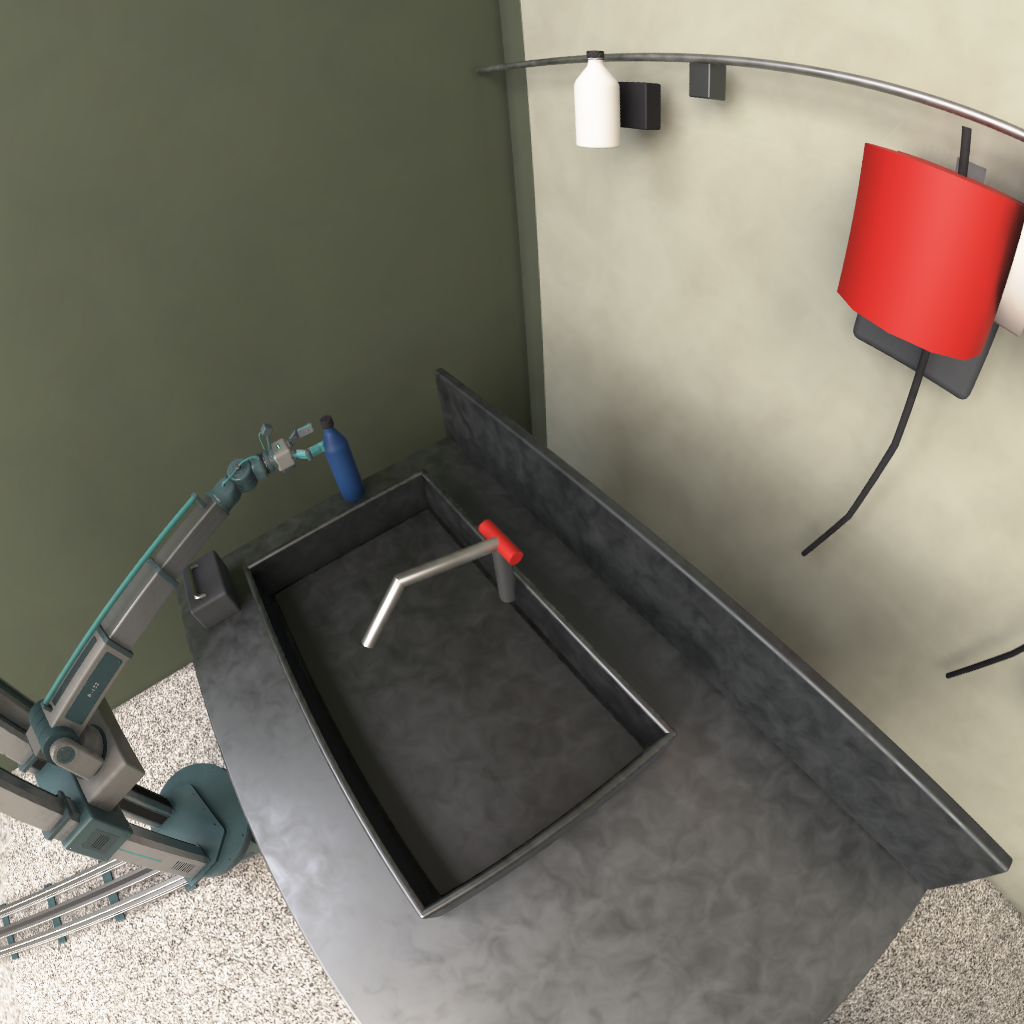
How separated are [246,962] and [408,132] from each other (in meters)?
2.93

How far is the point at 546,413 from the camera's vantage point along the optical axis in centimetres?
236.0

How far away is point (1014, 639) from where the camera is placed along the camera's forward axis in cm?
82.5

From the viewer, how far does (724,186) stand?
1028 millimetres

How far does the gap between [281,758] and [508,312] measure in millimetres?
1825

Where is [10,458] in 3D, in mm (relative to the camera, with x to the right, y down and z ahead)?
(-1621, -173, 1065)

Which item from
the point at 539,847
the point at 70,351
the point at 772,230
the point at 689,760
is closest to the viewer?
the point at 539,847

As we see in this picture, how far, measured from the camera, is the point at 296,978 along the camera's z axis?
3.642 ft

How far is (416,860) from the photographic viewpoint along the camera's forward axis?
770 millimetres

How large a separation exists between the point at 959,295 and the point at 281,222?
5.479ft

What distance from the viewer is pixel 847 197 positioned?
2.576ft

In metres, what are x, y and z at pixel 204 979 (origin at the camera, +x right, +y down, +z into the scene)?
(-1.131, 1.720, 1.046)

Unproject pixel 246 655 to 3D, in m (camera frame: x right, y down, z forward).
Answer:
(-0.656, 0.354, 1.104)

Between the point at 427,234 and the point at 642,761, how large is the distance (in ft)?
5.64

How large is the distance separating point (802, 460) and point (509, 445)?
83.2 centimetres

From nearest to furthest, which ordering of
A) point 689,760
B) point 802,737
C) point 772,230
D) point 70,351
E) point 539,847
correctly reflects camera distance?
point 539,847
point 802,737
point 689,760
point 772,230
point 70,351

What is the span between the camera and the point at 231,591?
118.2 centimetres

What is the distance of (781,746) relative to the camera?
0.85 meters

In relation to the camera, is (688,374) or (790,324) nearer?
(790,324)

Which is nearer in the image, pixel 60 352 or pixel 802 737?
pixel 802 737

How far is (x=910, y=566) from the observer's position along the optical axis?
1081mm

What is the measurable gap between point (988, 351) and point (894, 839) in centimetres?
95.0

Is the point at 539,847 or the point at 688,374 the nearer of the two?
the point at 539,847
